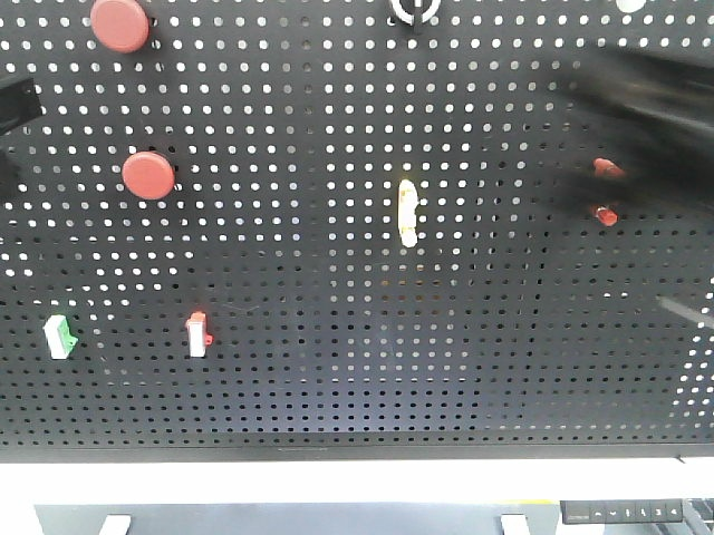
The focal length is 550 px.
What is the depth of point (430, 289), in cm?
50.4
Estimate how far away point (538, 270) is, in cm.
50.0
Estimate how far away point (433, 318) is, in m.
0.52
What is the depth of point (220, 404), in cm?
56.4
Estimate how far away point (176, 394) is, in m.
0.56
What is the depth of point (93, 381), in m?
0.55
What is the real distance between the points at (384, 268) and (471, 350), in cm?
12.3
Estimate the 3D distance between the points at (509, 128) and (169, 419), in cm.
43.9
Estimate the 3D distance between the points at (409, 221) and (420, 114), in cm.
8.6
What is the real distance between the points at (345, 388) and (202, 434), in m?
0.16
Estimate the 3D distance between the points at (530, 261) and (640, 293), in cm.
11.2
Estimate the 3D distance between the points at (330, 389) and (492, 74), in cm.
33.0
